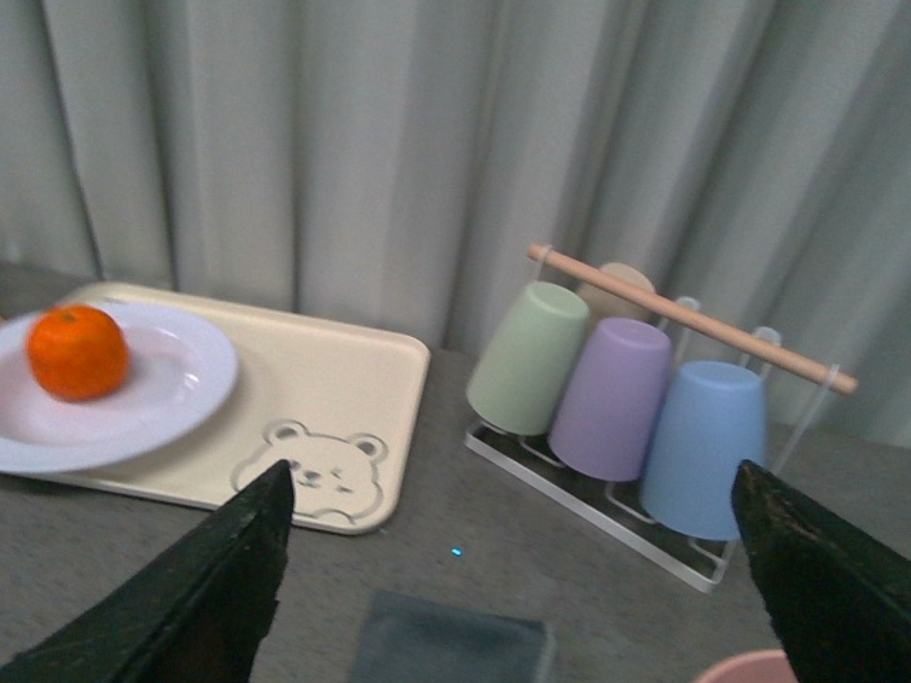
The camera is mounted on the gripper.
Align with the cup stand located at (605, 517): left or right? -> right
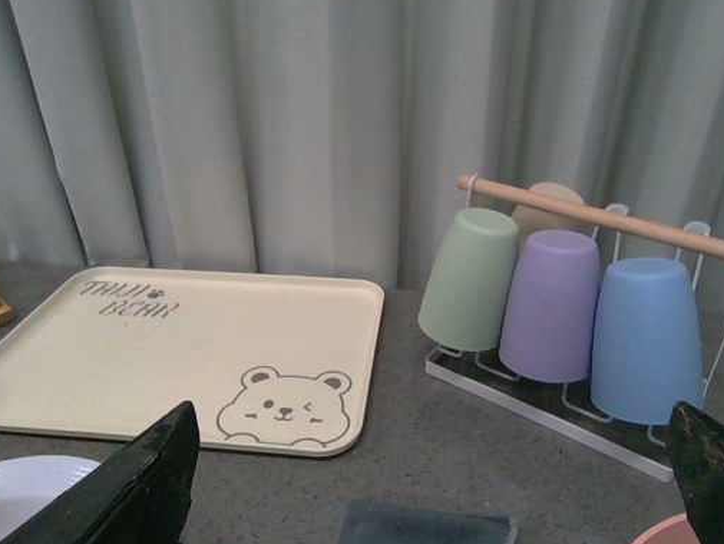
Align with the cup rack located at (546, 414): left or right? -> right
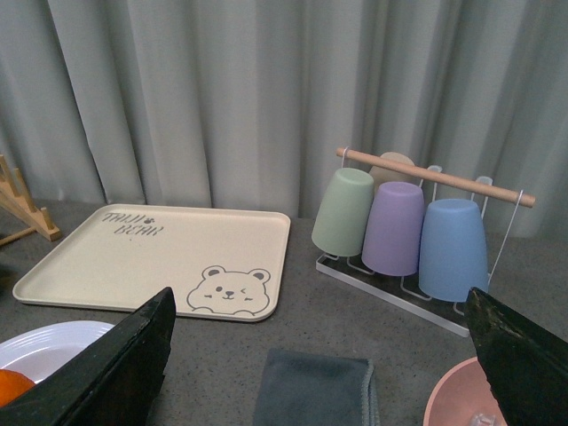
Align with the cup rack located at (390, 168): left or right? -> right
